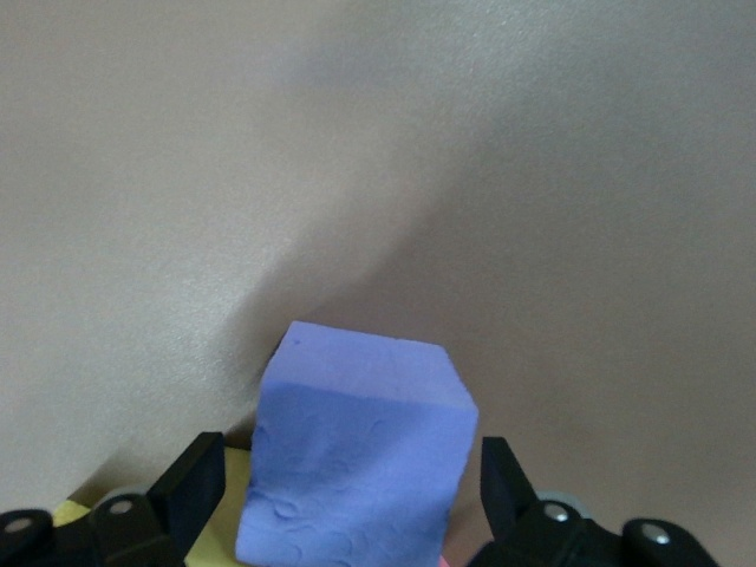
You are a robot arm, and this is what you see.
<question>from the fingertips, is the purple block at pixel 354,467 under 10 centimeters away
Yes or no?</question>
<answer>yes</answer>
